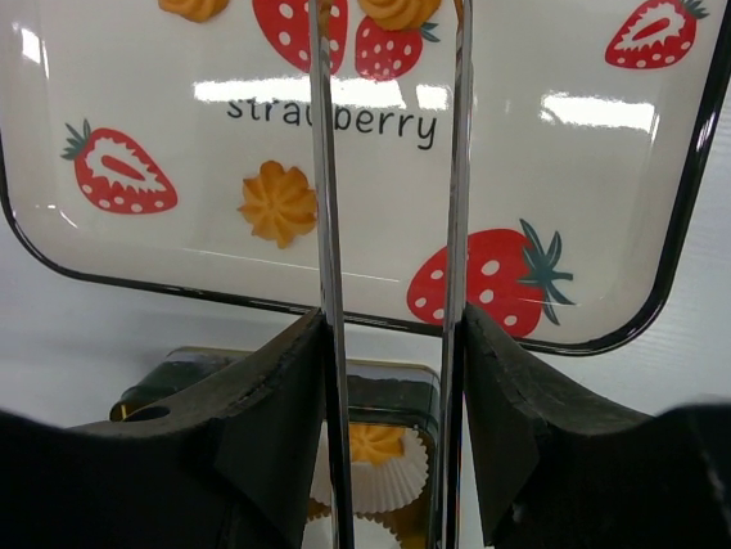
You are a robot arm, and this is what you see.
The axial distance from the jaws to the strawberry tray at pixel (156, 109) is 0.15 m.
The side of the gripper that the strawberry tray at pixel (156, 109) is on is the left.
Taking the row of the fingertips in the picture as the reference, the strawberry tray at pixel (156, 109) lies above it.
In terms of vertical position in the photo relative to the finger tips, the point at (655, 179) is further up.
